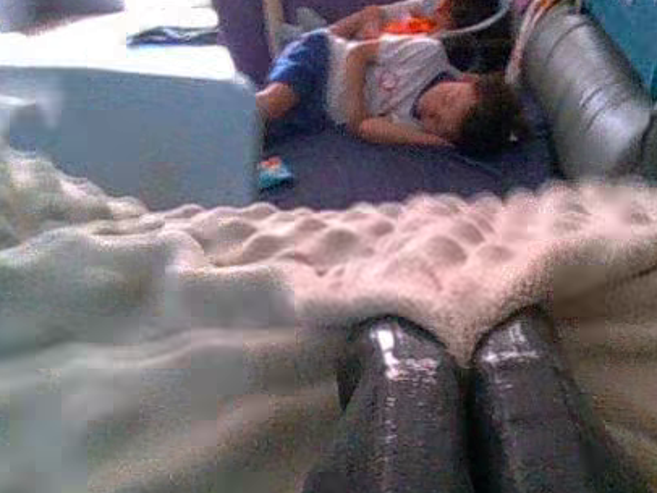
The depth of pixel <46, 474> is 3.8 in.
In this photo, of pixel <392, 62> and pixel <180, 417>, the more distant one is pixel <392, 62>.
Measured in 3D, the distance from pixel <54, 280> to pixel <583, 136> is 39.9 in.
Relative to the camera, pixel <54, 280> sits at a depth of 5.0 in.
